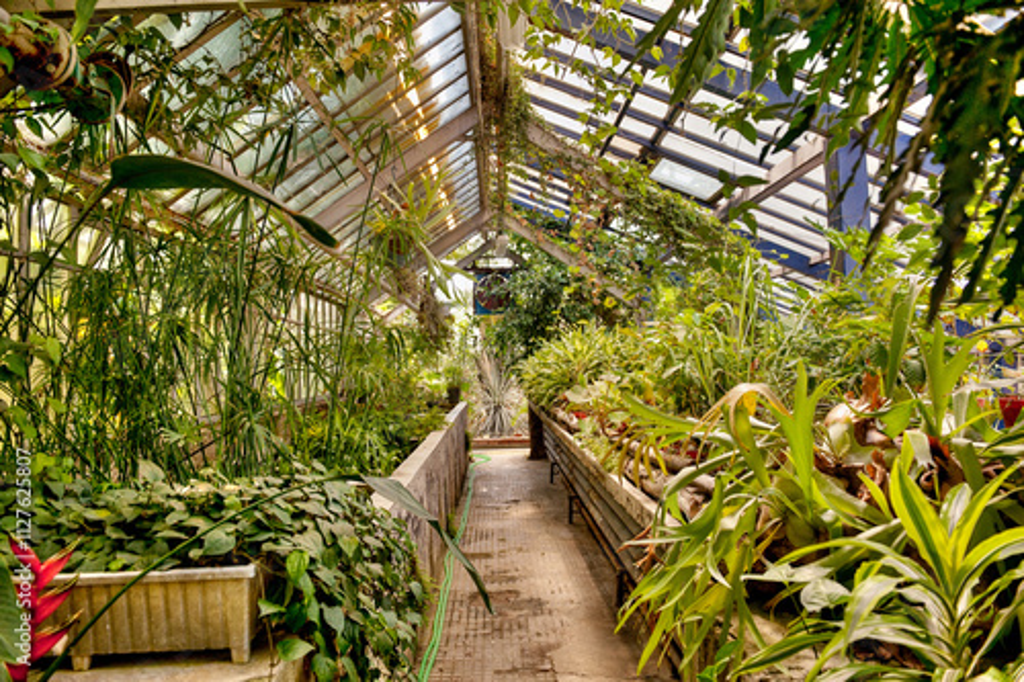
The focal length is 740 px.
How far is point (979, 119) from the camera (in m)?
0.91
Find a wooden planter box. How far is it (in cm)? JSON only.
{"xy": [166, 613], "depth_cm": 170.3}
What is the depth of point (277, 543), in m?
1.75
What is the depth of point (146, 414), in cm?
220.6
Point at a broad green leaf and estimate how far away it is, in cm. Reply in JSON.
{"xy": [920, 519], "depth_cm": 149.9}
